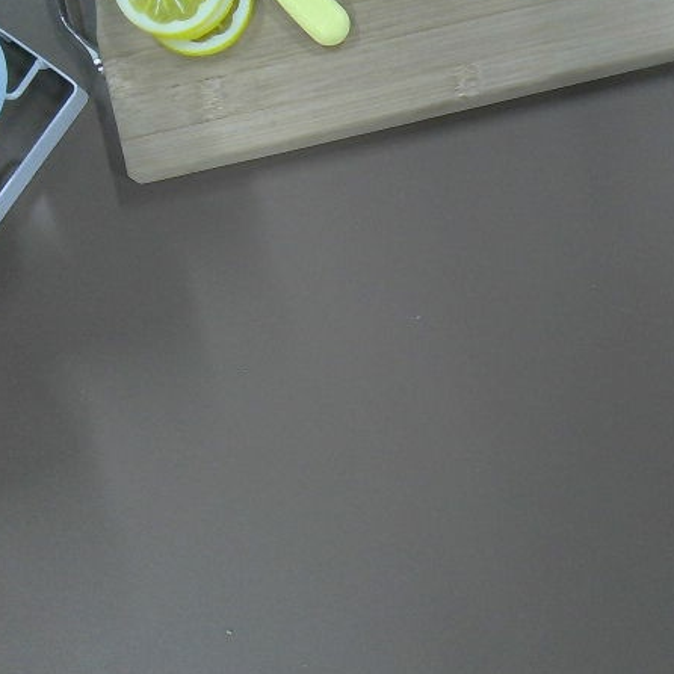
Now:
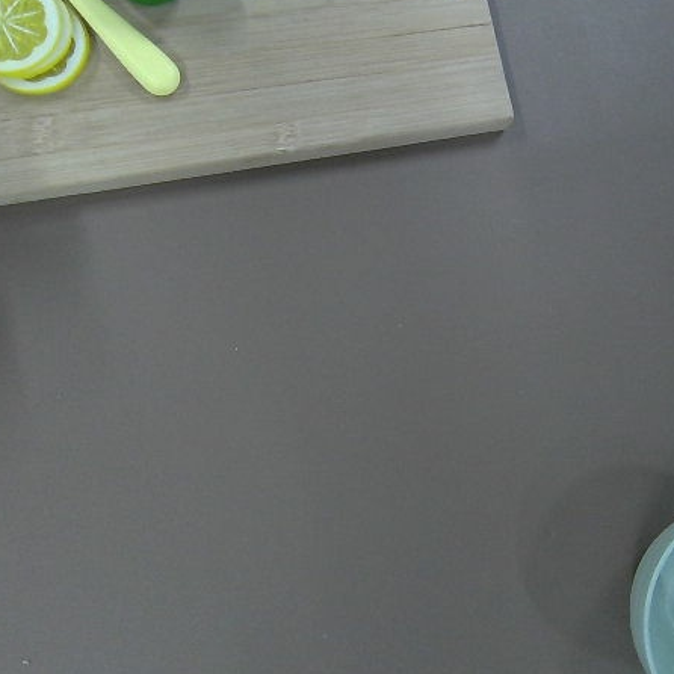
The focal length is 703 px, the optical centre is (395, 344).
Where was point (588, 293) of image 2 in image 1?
out of view
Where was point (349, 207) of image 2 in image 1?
[535, 156]
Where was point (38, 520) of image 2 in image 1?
[231, 495]
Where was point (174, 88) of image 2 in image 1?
[344, 36]
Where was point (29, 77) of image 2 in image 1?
[195, 38]
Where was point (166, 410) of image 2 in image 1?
[349, 384]
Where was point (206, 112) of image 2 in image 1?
[378, 60]
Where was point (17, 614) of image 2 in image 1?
[217, 586]
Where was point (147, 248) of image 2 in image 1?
[322, 214]
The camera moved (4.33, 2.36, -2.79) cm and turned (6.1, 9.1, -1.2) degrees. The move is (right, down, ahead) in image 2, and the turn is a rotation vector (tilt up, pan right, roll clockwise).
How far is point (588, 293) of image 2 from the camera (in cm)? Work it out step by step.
Same point in image 1: out of view, so can't triangulate
Depth by eye: about 45.1 cm
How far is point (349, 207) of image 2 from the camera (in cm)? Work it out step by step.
Same point in image 1: (535, 156)
Lens distortion: small
Corrected for the turn = (535, 156) rotated by (-6.1, -9.1, 1.2) degrees = (423, 239)
Shift in x = 423 - 349 = 74 px
Pixels from centre = 423 - 395 = 28 px
Depth = (focal length * move right - pixels from centre * move ahead) / shift = (703 * 4.33 - 28 * (-2.79)) / 74 = (3043.99 - (-78.12)) / 74 = 3122.11 / 74 = 42.2 cm
